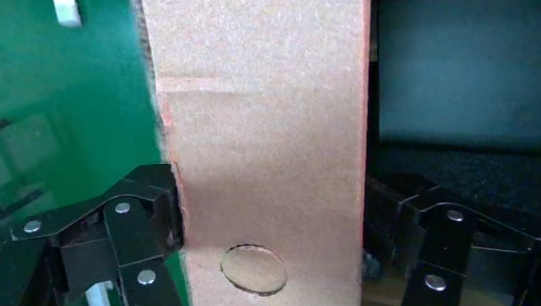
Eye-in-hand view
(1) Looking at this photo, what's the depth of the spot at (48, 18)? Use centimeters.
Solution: About 143.2 centimeters.
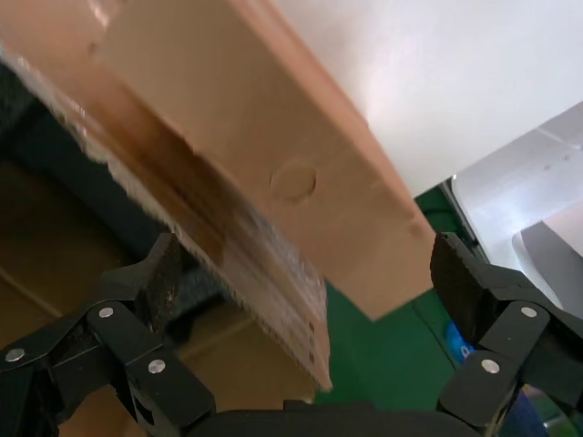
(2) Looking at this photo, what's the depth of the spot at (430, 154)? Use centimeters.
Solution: About 44.3 centimeters.
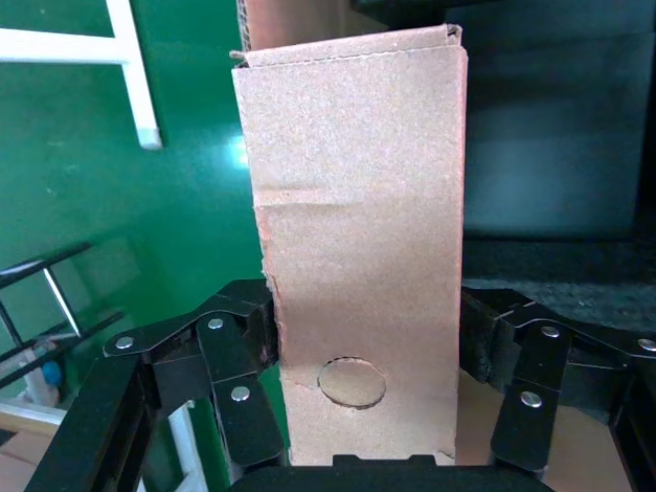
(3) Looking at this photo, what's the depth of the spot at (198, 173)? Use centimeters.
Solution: About 151.6 centimeters.
